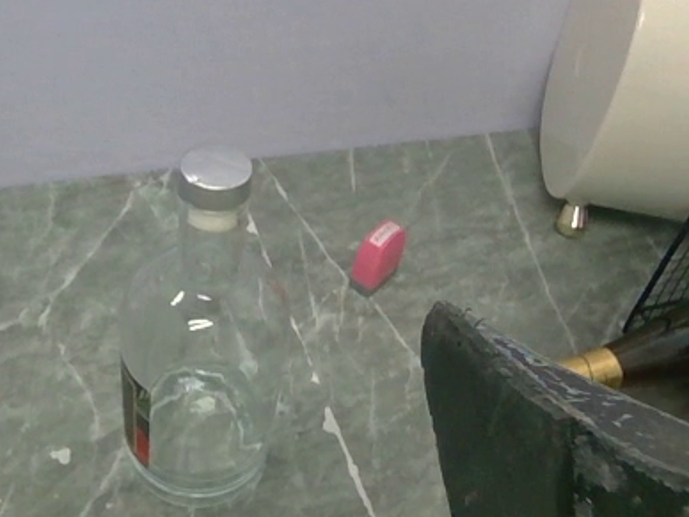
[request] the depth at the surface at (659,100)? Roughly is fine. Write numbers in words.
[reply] fifty-eight centimetres
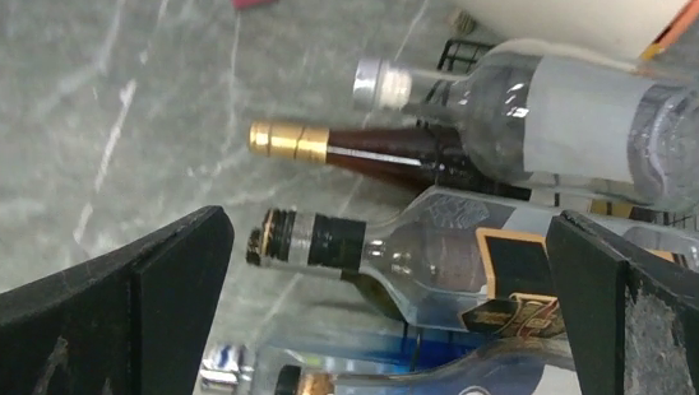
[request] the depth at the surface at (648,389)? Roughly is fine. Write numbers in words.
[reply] nine centimetres
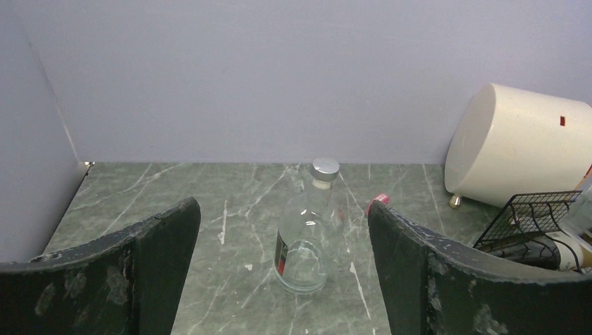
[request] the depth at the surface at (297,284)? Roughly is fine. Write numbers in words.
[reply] forty-five centimetres
